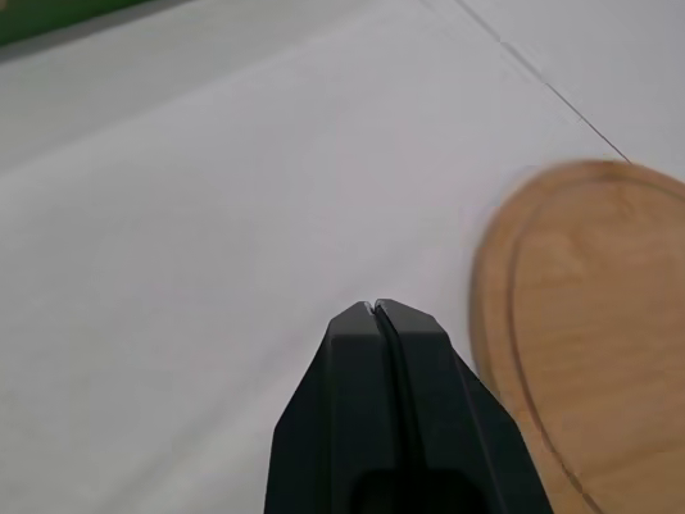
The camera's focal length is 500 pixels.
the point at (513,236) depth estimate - 22.2 cm
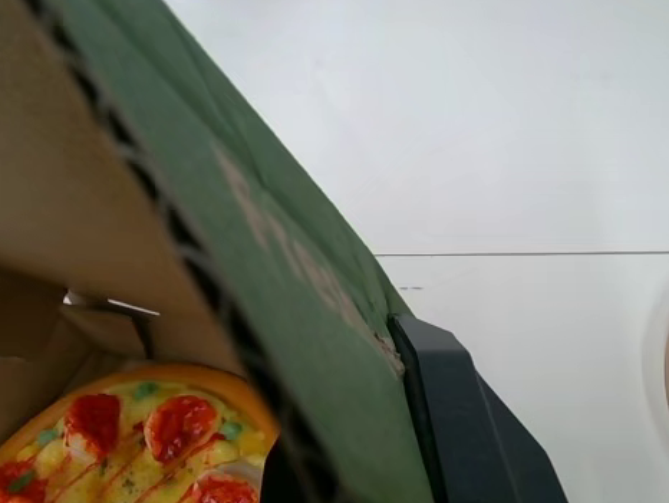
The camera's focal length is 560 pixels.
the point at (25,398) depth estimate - 28.9 cm
